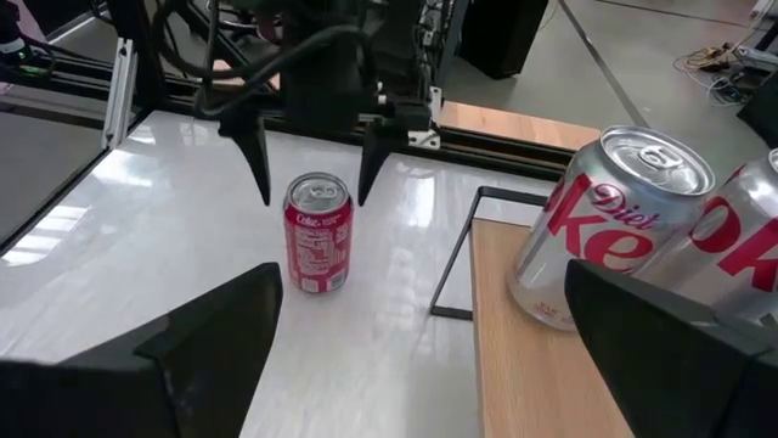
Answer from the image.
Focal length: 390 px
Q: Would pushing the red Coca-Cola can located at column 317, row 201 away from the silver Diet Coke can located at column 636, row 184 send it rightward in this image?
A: No
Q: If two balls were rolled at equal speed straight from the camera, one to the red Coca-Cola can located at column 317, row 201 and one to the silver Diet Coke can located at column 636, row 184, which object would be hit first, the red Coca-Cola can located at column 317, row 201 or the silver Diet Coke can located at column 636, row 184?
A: The silver Diet Coke can
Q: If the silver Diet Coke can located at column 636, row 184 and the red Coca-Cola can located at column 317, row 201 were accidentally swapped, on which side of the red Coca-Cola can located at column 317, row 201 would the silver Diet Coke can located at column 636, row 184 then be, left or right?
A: Left
